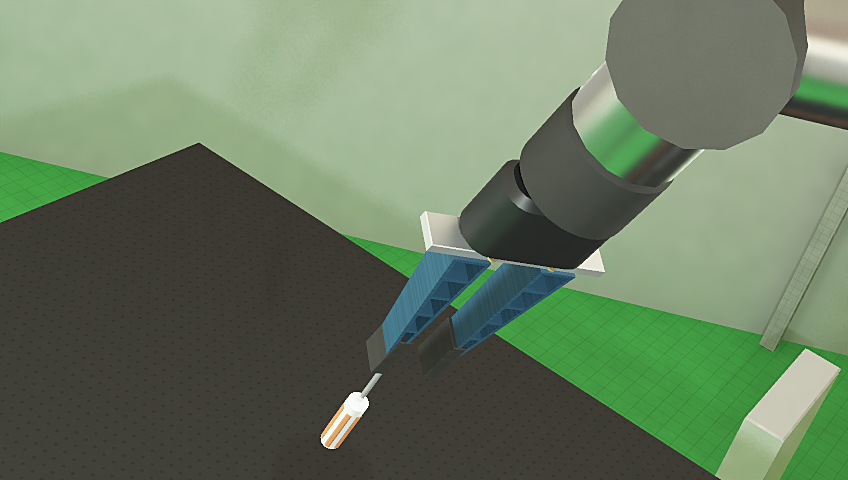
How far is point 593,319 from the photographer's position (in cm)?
310.3

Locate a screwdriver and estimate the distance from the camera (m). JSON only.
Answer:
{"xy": [347, 416], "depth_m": 0.745}

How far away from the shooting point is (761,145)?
2.928 metres

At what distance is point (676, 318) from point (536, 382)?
1.933 metres

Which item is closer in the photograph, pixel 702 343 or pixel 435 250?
pixel 435 250

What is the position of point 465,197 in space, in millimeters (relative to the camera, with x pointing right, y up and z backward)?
(100, 102, -3060)

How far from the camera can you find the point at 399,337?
663 mm

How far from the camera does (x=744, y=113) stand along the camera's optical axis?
18.67 inches

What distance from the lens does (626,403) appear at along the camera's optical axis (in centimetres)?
286.8

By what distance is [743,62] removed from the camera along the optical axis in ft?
1.531

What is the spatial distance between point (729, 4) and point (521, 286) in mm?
216

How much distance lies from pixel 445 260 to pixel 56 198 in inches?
99.46

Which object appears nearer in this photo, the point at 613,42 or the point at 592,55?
the point at 613,42

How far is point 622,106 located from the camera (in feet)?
1.697

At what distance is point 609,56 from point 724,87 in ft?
0.151

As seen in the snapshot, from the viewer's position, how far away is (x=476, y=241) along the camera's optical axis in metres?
0.591

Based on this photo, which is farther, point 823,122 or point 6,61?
point 6,61

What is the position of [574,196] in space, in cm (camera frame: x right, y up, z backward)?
(6.5, 1.9, -54.9)
